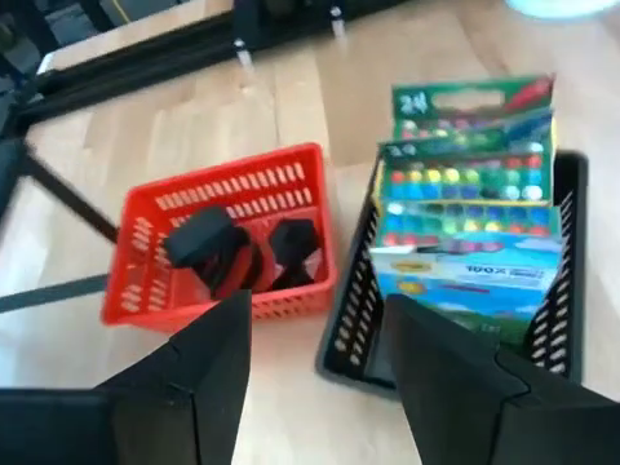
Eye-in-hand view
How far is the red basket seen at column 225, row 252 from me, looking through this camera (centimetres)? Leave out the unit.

29.7

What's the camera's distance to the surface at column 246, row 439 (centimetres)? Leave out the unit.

25.2

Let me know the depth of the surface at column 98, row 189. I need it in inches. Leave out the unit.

16.3

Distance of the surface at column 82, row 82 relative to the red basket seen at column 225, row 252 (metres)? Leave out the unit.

0.385

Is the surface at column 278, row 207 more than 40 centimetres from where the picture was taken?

no

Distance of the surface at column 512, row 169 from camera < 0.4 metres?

yes

